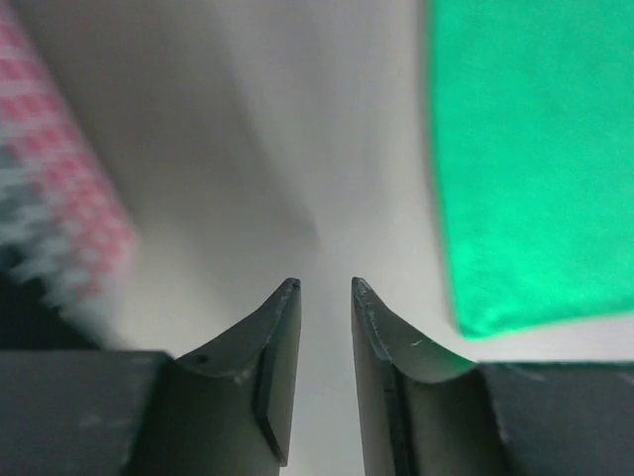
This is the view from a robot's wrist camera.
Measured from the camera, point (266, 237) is 7.0 inches away.
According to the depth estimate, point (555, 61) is 5.5 inches from the camera.
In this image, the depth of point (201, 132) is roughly 6.2 inches.
